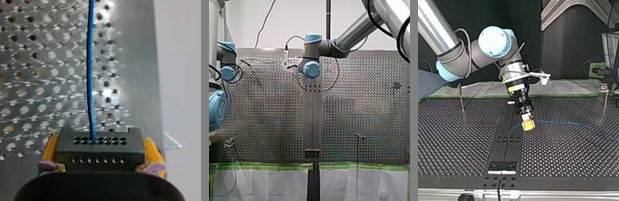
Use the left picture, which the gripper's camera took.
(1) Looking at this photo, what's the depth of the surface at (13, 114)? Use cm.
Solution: 28.2
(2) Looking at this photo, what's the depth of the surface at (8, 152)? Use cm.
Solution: 28.3
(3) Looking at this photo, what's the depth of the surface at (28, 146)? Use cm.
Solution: 28.9
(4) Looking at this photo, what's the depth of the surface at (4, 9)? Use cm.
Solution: 27.2
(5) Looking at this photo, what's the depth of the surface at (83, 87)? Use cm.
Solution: 30.1
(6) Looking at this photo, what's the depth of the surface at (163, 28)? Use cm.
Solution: 33.6
